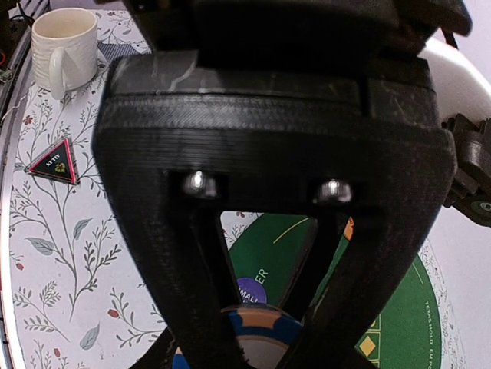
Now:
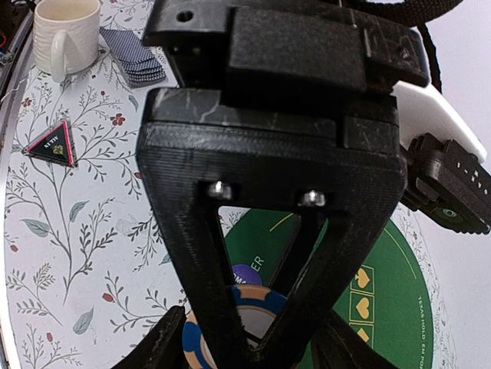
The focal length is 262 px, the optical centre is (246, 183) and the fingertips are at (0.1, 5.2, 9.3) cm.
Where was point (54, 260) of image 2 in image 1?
[60, 277]
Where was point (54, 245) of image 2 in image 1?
[58, 263]
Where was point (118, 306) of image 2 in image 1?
[124, 321]
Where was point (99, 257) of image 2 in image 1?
[104, 274]
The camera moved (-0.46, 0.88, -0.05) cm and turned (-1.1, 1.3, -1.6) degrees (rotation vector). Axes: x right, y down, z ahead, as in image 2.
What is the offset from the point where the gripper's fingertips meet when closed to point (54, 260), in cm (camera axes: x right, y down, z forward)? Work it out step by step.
Match in image 1: (60, 277)
Lens distortion: too large to triangulate
Depth ~ 18.9 cm
Right of the camera ~ -17.7 cm
Down from the camera ~ 7.1 cm
Offset = (right, down, depth) - fingertips = (-17.7, 7.1, 18.9) - (0.1, 5.2, 9.3) = (-17.8, 1.9, 9.6) cm
Between the fingers? no
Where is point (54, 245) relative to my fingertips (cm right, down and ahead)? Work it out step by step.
Match in image 1: (58, 263)
Lens distortion: too large to triangulate
Depth ~ 19.4 cm
Right of the camera ~ -18.0 cm
Down from the camera ~ 5.8 cm
Offset = (right, down, depth) - fingertips = (-18.0, 5.8, 19.4) - (0.1, 5.2, 9.3) = (-18.1, 0.6, 10.1) cm
Between the fingers? no
